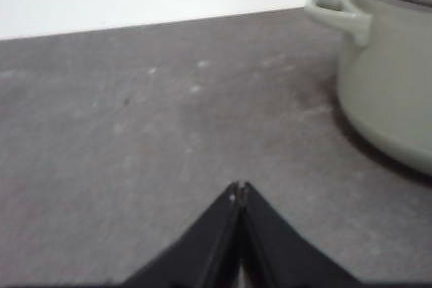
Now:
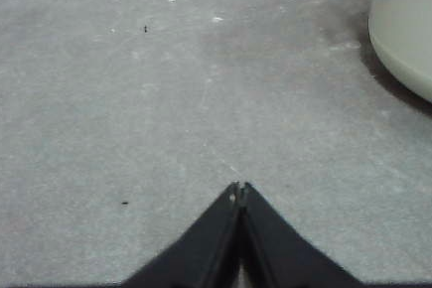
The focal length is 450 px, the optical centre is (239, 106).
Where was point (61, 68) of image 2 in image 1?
[44, 145]
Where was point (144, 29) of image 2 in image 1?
[125, 102]
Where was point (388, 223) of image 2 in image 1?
hidden
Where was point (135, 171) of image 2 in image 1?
[119, 247]
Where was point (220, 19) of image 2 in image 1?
[199, 88]
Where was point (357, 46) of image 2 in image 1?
[329, 109]
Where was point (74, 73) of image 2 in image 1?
[57, 150]
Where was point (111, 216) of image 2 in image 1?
out of view
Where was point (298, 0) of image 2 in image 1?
[272, 67]
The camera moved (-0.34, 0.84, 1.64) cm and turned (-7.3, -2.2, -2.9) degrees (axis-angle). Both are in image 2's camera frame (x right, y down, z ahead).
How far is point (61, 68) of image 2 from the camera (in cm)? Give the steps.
Same point in image 1: (44, 145)
Lens distortion: small
Corrected for the turn = (44, 145) rotated by (7.3, 2.2, 2.9) degrees = (64, 78)
Shift in y = 78 - 68 = 10 px
Pixels from centre = 78 - 106 = -28 px
Depth = (focal length * move down - pixels from centre * move ahead) / shift = (450 * 0.84 - (-28) * 1.64) / 10 = (378 - (-45.92)) / 10 = 423.92 / 10 = 42.4 cm
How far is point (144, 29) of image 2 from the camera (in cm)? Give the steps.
Same point in image 1: (125, 102)
Lens distortion: small
Corrected for the turn = (125, 102) rotated by (7.3, 2.2, 2.9) degrees = (144, 39)
Shift in y = 39 - 29 = 10 px
Pixels from centre = 39 - 106 = -67 px
Depth = (focal length * move down - pixels from centre * move ahead) / shift = (450 * 0.84 - (-67) * 1.64) / 10 = (378 - (-109.88)) / 10 = 487.88 / 10 = 48.8 cm
